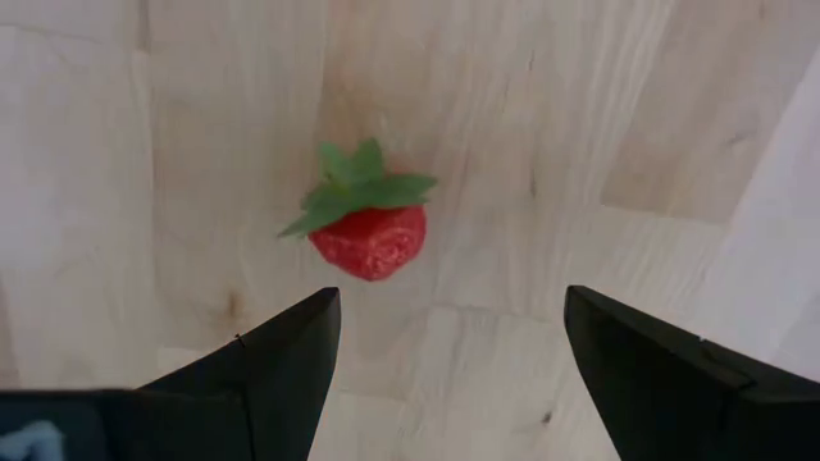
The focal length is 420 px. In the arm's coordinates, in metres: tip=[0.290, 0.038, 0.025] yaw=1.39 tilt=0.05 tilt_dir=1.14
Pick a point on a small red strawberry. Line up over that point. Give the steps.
Small red strawberry: pixel (368, 224)
Spot straight below the gripper: (437, 249)
Offset right in the picture ≈ -0.021 m
Offset up in the picture ≈ 0.017 m
Picture right, in the arm's axes = (cos(yaw), sin(yaw)) = (cos(1.39), sin(1.39)) = (0.180, 0.984)
Picture up, in the arm's axes = (-sin(yaw), cos(yaw)) = (-0.984, 0.180)
Move = offset right * picture right + offset up * picture up = -0.021 * (0.180, 0.984) + 0.017 * (-0.984, 0.180) = (-0.021, -0.018) m
Target = tip + move = (0.290, 0.038) + (-0.021, -0.018) = (0.269, 0.020) m
Length of the move = sqrt((-0.021)^2 + (-0.018)^2) = 0.028 m
Lined up before the move (within 0.02 m)? 0.028 >= 0.02, so no
